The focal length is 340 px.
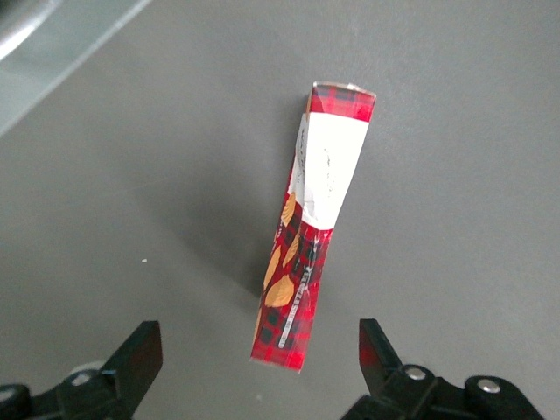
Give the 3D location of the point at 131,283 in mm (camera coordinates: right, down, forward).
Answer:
(-168, 77, 376)

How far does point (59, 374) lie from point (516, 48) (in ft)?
1.961

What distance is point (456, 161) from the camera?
12.84 inches

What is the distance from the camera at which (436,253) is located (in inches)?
13.68

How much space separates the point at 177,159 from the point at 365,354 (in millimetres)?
272

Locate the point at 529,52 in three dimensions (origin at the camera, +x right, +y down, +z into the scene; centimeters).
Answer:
(22.0, -14.5, 30.1)

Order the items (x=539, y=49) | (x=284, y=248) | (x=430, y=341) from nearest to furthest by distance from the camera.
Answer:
(x=284, y=248), (x=539, y=49), (x=430, y=341)

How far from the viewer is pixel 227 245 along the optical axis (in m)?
0.359

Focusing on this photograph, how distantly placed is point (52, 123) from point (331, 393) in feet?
1.377

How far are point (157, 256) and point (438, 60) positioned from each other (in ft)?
1.112

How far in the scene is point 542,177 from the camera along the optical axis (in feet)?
1.065

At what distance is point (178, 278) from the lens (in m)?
0.371

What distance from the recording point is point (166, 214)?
0.356 meters

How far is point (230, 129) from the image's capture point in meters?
0.332

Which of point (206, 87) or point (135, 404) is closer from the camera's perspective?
point (135, 404)

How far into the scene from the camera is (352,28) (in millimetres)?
305

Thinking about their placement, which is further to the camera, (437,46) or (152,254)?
(152,254)
